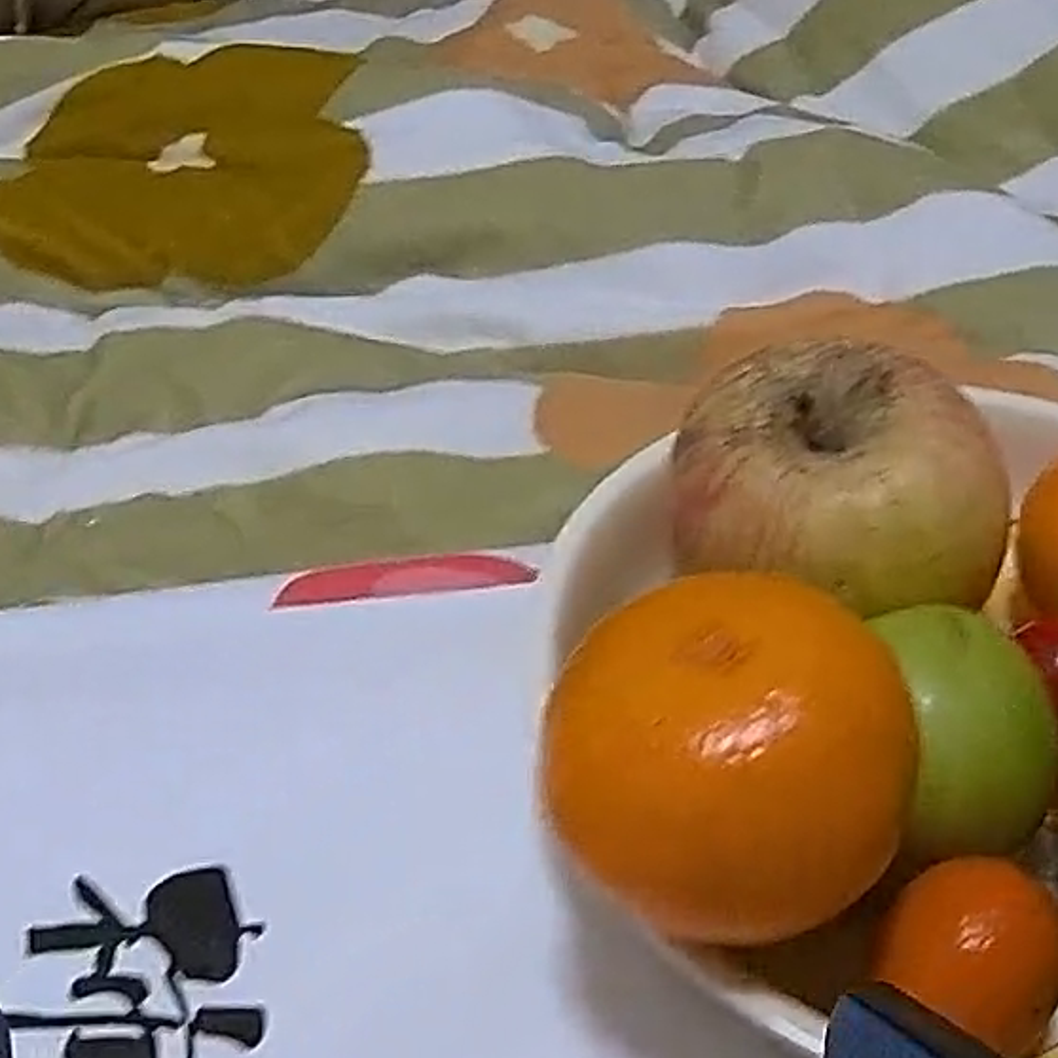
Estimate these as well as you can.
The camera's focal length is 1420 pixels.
width across the large orange = 5.8 centimetres
far object the large orange vs the printed cloth = the printed cloth
